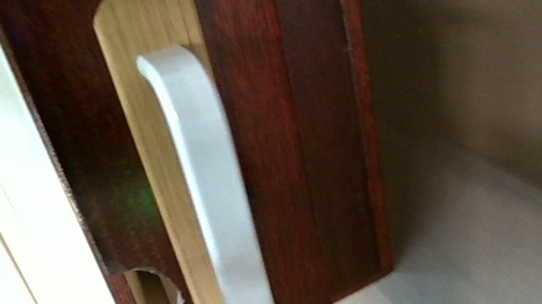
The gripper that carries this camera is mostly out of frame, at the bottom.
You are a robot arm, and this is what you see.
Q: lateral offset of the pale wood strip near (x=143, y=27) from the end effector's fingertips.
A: left 1.2in
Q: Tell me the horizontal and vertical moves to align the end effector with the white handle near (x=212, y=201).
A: left 0.4in, up 1.6in
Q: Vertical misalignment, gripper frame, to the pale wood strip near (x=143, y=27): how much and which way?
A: up 3.5in
